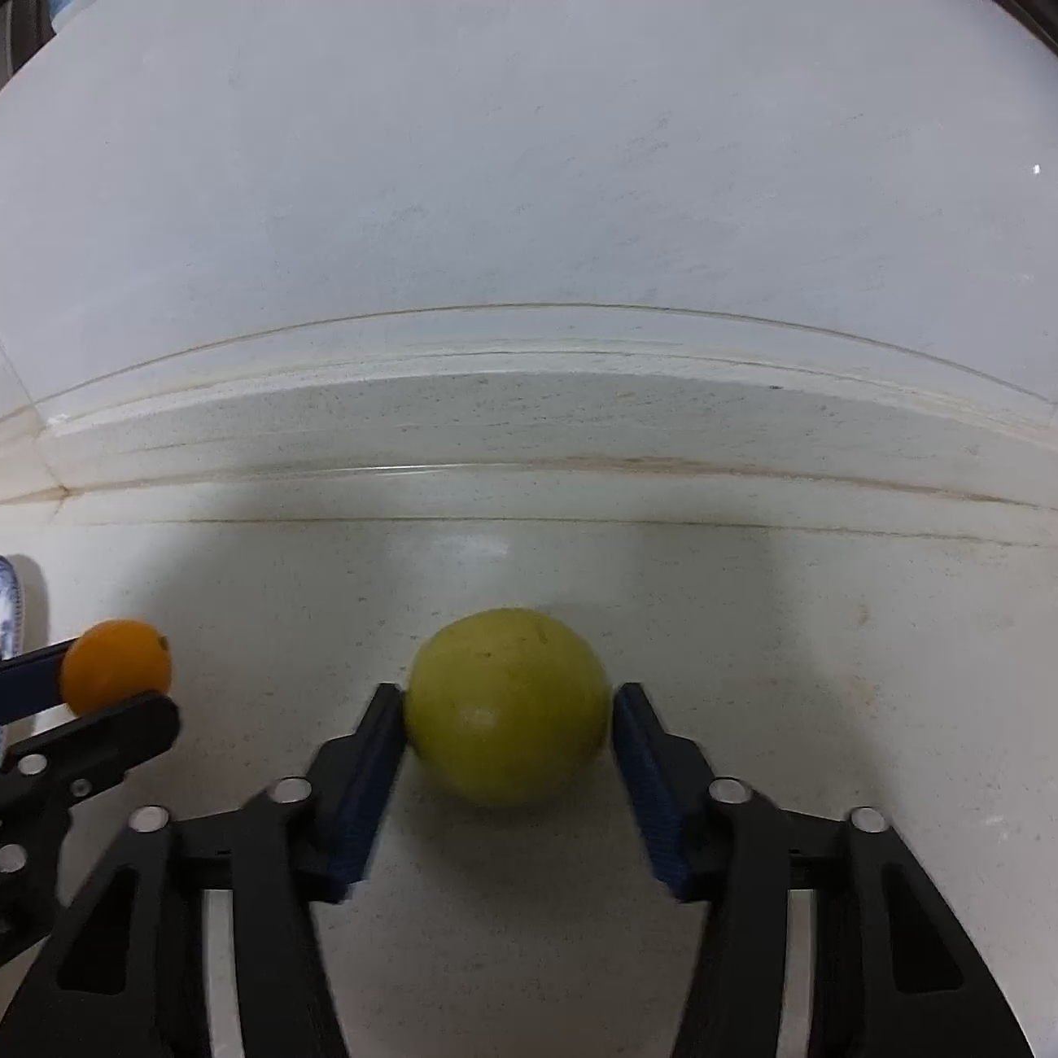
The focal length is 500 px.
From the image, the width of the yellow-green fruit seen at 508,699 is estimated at 4.2 cm.
